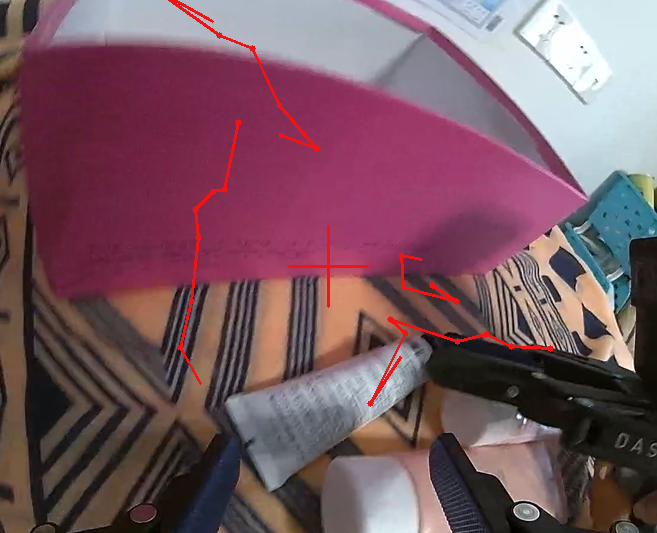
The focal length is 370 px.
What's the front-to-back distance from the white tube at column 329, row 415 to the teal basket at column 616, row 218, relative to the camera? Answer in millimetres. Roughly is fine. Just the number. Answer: 551
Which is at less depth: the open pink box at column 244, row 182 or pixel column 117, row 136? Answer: pixel column 117, row 136
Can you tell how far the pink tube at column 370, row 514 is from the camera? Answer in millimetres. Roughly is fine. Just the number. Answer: 92
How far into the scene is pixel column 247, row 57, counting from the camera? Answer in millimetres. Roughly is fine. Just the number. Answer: 72
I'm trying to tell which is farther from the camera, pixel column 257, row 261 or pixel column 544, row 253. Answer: pixel column 544, row 253
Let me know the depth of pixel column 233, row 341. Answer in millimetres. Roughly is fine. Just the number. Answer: 139
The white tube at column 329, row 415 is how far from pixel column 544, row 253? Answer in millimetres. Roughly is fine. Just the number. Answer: 330
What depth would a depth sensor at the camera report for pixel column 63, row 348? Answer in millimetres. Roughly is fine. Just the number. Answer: 105
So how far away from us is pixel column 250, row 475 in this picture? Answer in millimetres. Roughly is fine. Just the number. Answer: 110
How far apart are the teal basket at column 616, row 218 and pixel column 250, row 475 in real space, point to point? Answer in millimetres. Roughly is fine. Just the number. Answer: 929
